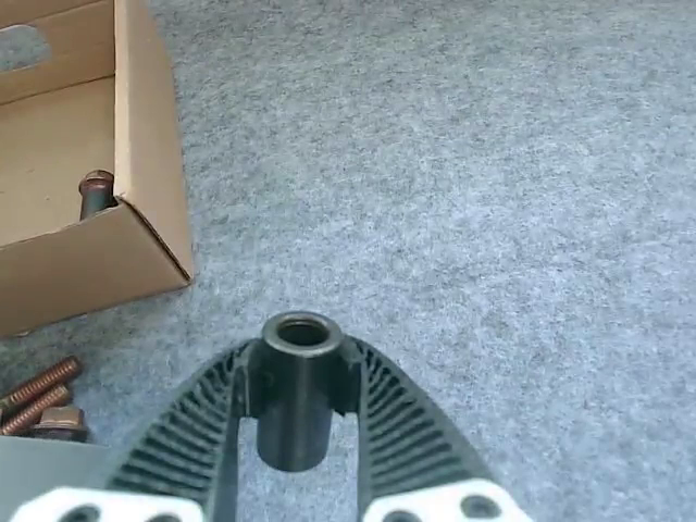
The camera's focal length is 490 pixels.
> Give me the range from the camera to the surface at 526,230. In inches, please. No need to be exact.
9 inches.
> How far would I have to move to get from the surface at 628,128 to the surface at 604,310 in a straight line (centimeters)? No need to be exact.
11 centimeters.
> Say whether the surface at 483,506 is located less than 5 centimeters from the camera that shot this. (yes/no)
No.
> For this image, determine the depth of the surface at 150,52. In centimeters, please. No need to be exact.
27 centimeters.
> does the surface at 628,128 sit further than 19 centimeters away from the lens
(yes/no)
Yes.
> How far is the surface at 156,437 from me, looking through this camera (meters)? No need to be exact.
0.09 meters.
